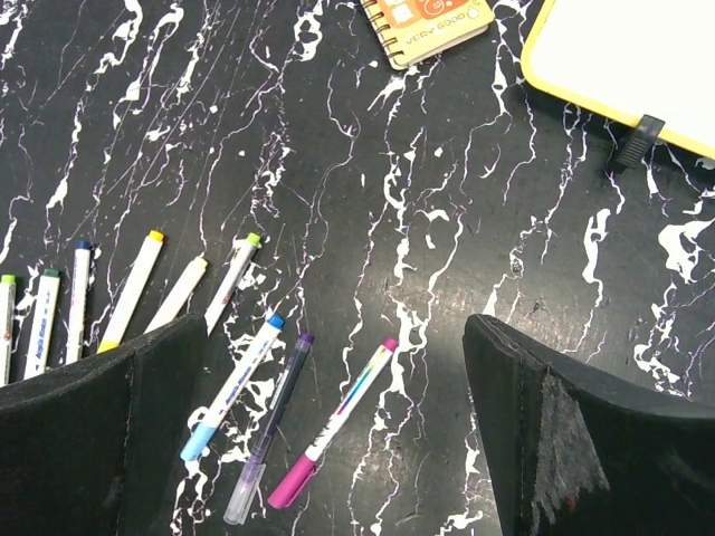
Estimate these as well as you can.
At what distance from the camera does the spot at <457, 468> appear (millimetres)? Roughly is fine. Just the number. 291
Relative to the camera, is the spot at <9, 171> farther off than the spot at <451, 327>? yep
what is distance of the spot at <172, 351> to the camera
(in millimetres) Roughly is fine. Just the number. 119
Which object, the spot at <20, 420> or the spot at <574, 266>, has more distance to the camera? spot at <574, 266>
How far does the spot at <670, 370> lie from the point of view of this shot (millimetres)? Roughly is fine. Just the number. 278
Can you estimate how far the spot at <457, 468> is from the spot at <574, 266> (millimetres)? Roughly is fine. Just the number. 157
How much is the distance from the spot at <172, 351> to the spot at <670, 370> (millimetres)? Roughly is fine. Just the number. 299
Checking: how far is the spot at <20, 420> from the spot at <451, 327> (millimetres)? Roughly is fine. Just the number. 267
